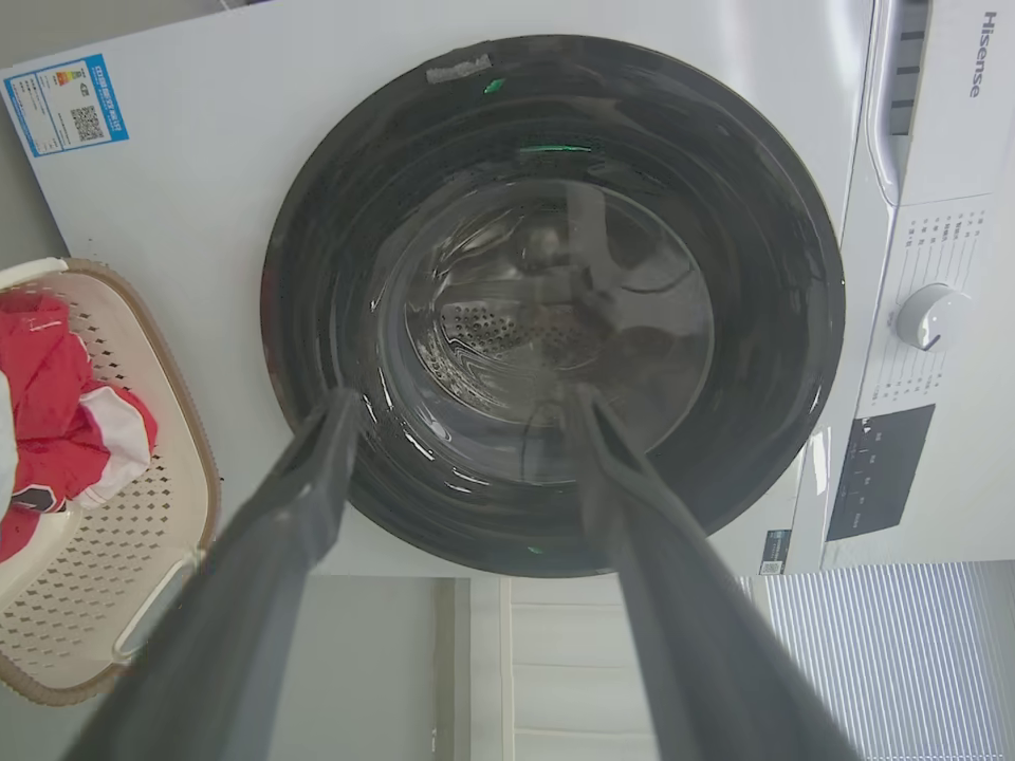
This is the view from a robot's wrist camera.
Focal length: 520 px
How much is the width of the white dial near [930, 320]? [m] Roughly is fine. 0.05m
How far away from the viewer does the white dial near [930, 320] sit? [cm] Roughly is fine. 42cm
